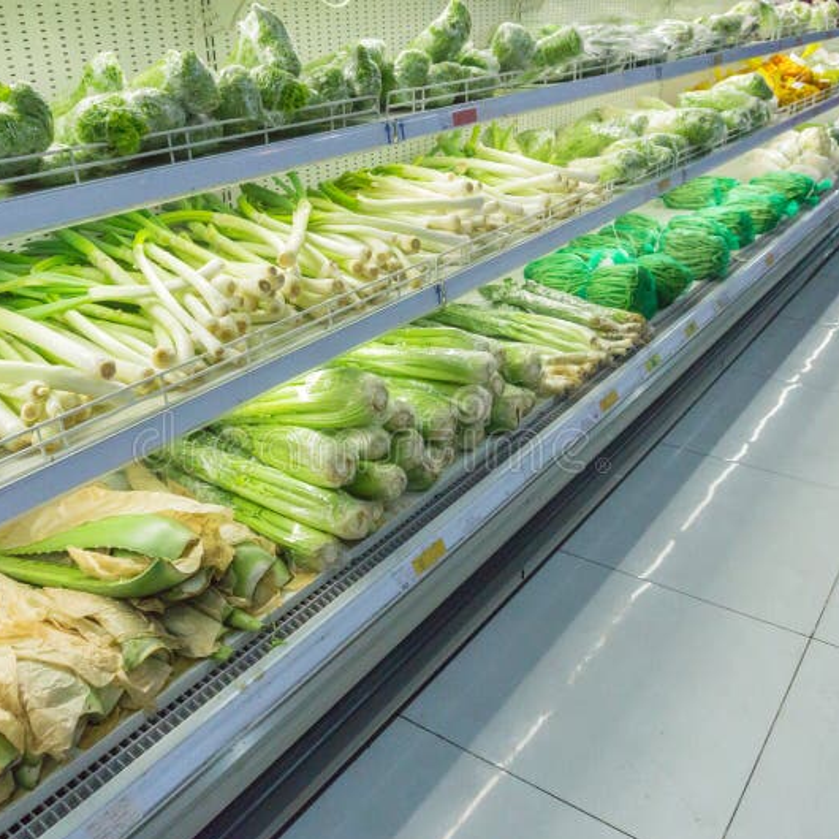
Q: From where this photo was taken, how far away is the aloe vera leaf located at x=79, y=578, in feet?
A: 3.9 ft
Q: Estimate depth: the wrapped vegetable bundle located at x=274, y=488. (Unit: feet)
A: 4.7 ft
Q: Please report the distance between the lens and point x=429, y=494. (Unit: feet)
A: 5.3 ft
